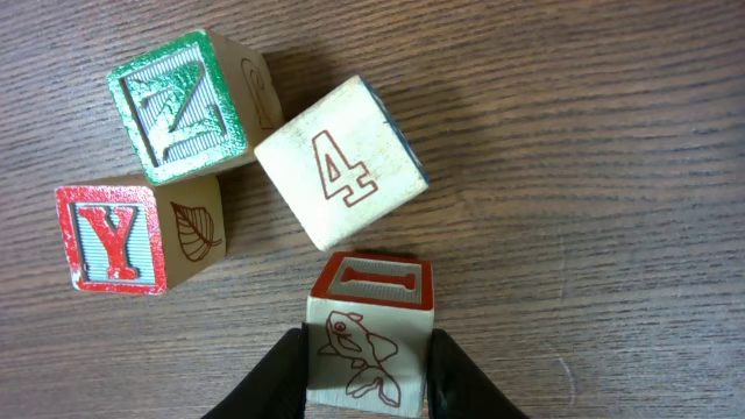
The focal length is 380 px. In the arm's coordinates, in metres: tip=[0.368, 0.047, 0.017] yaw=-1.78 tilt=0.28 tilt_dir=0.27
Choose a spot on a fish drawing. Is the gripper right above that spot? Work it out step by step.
Fish drawing: at (355, 343)
Where the gripper would land: (368, 347)
Offset right in the image: about -0.002 m
Offset up in the image: about 0.004 m
Image right, in the arm's axes = (cos(yaw), sin(yaw)) = (cos(-1.78), sin(-1.78)) = (-0.208, -0.978)
Image up, in the arm's axes = (-sin(yaw), cos(yaw)) = (0.978, -0.208)
Move = offset right * image right + offset up * image up = -0.002 * (-0.208, -0.978) + 0.004 * (0.978, -0.208) = (0.004, 0.001) m
Target = tip + move = (0.368, 0.047) + (0.004, 0.001) = (0.372, 0.048) m
Length of the move = sqrt(0.004^2 + 0.001^2) = 0.004 m
Lined up (within 0.02 m)? 0.004 < 0.02, so yes
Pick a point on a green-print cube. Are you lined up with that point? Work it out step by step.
Green-print cube: at (192, 91)
Where the gripper would land: (368, 347)
Offset right in the image: about -0.041 m
Offset up in the image: about 0.062 m
Image right, in the arm's axes = (cos(yaw), sin(yaw)) = (cos(-1.78), sin(-1.78)) = (-0.208, -0.978)
Image up, in the arm's axes = (-sin(yaw), cos(yaw)) = (0.978, -0.208)
Move = offset right * image right + offset up * image up = -0.041 * (-0.208, -0.978) + 0.062 * (0.978, -0.208) = (0.069, 0.027) m
Target = tip + move = (0.368, 0.047) + (0.069, 0.027) = (0.437, 0.074) m
Length of the move = sqrt(0.069^2 + 0.027^2) = 0.074 m
Lined up (within 0.02 m)? 0.074 >= 0.02, so no
